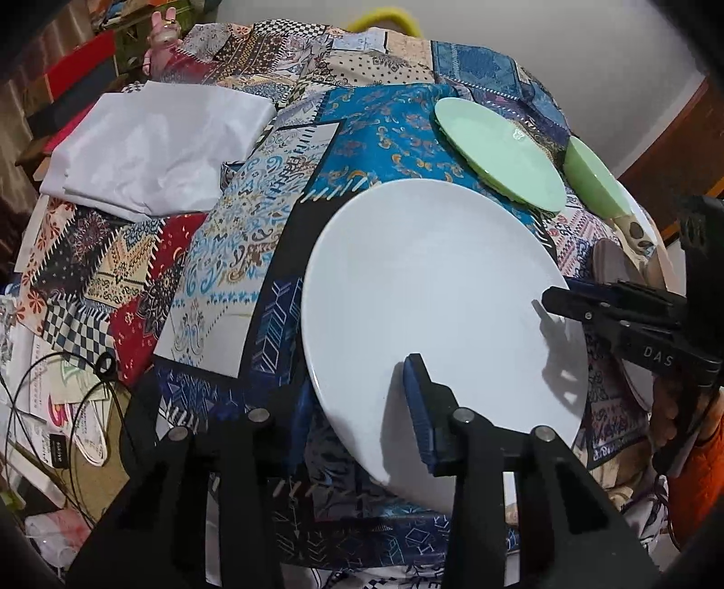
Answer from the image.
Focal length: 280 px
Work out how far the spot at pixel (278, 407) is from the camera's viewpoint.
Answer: It's 8.4 cm away.
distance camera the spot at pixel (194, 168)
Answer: Looks like 33.0 cm.
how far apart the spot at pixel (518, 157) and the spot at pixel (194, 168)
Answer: Around 44.8 cm.
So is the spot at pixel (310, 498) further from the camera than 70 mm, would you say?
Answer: yes
